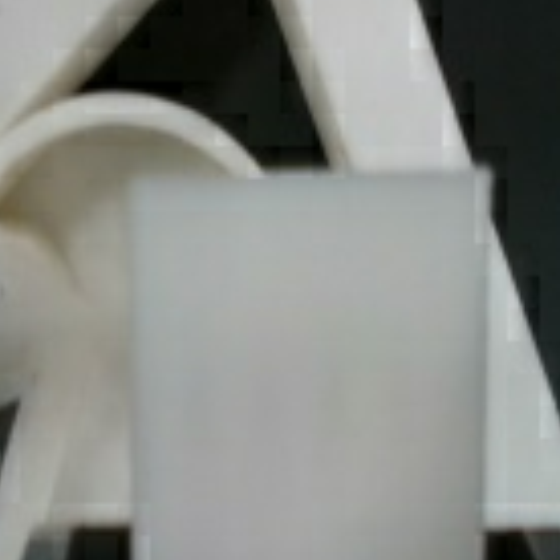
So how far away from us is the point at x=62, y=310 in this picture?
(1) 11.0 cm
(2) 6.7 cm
1
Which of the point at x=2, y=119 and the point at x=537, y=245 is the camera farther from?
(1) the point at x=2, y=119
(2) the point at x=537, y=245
2
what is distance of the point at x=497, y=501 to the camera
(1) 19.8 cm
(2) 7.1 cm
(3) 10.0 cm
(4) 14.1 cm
4
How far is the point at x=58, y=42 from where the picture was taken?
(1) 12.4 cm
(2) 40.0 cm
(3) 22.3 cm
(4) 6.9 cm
1
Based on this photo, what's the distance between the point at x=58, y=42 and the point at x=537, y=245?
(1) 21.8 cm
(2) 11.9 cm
2
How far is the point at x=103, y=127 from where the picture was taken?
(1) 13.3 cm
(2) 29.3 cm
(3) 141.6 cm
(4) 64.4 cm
1
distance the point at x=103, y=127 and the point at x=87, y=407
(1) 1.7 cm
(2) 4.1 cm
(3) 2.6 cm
2
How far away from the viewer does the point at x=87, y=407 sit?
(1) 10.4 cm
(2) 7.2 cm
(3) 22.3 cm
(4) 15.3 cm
4
